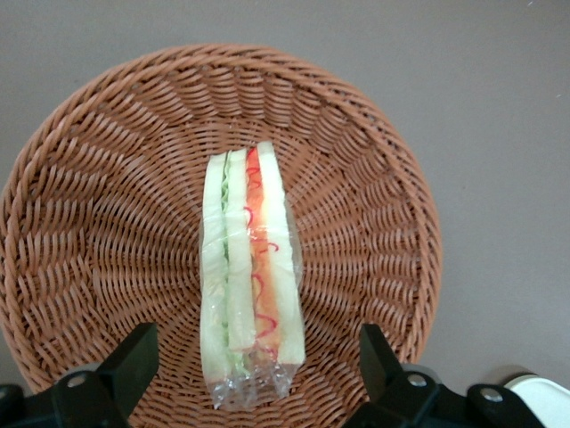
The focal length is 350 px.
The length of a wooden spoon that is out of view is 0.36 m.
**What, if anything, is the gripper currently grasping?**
The gripper is not grasping anything, as its black jaws are open with nothing held between them.

**Compute the depth of the spot at pixel (90, 68) in camera coordinates. Roughly is fine.**
10 in

**Okay, the sandwich near (248, 276) versus the round reddish-brown wicker basket near (90, 178): which one's closer to the camera?**
The sandwich

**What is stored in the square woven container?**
The woven container is round rather than square, and it holds a wrapped item that appears to be a sandwich.

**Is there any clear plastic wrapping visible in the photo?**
Yes, clear plastic wrapping is visible.

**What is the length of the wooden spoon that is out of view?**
The wooden spoon is stated to be 0.36 m long.

